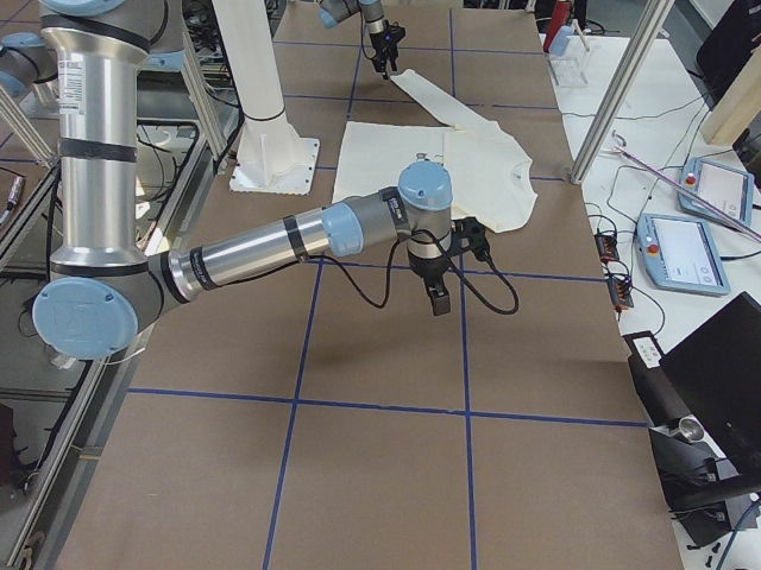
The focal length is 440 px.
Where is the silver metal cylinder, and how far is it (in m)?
(691, 429), 1.059 m
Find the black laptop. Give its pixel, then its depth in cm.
(717, 368), 86.1 cm
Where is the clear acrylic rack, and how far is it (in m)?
(567, 56), 1.929 m
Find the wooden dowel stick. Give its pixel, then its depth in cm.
(583, 39), 184.8 cm
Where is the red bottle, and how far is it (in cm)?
(559, 18), 197.9 cm
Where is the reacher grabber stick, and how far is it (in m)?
(660, 173), 1.596 m
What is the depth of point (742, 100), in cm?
156.8
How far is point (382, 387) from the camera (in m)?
1.038
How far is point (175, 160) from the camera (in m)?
2.452
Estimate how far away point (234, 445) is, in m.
0.961
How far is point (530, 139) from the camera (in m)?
1.578
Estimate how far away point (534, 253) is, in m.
1.275
